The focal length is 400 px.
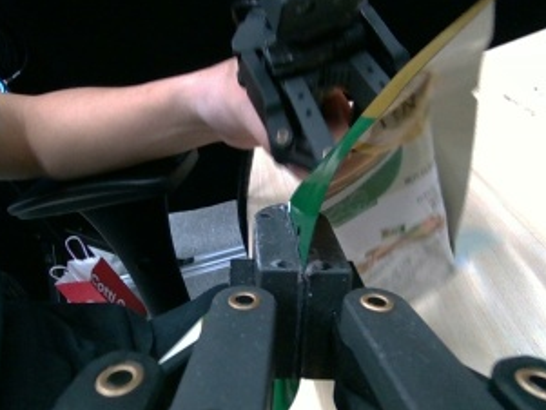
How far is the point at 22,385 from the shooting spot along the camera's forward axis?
10.09 inches

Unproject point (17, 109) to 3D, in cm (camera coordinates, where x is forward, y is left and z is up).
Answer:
(37.8, 25.7, 9.6)

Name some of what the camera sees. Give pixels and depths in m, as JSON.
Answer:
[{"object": "small bag", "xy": [95, 276], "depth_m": 1.126}, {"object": "dark chair", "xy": [109, 198], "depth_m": 0.387}]

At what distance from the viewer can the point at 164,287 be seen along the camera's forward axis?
499mm

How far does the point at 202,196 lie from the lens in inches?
50.01

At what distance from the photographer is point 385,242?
164 millimetres

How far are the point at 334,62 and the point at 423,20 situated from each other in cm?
87.5

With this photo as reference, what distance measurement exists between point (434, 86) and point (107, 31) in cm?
105.4

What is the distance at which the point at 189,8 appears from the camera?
3.071 ft

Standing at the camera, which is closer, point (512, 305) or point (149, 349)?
point (512, 305)

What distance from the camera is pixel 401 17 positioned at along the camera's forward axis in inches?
36.61

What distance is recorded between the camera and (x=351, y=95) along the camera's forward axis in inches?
8.16

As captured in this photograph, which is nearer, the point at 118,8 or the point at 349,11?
the point at 349,11

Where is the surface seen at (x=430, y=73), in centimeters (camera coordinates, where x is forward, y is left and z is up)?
(10.9, -4.2, 3.6)

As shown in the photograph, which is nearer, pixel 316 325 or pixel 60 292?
pixel 316 325

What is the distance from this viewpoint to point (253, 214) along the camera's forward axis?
378mm

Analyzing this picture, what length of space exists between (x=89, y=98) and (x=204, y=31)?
69.0 centimetres

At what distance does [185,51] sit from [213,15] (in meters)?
0.11
